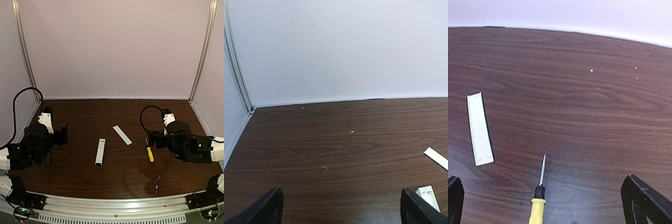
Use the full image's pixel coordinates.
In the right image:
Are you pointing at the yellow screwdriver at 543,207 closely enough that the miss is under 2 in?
No.
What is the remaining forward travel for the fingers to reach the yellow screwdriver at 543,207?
Looks like 70 mm.
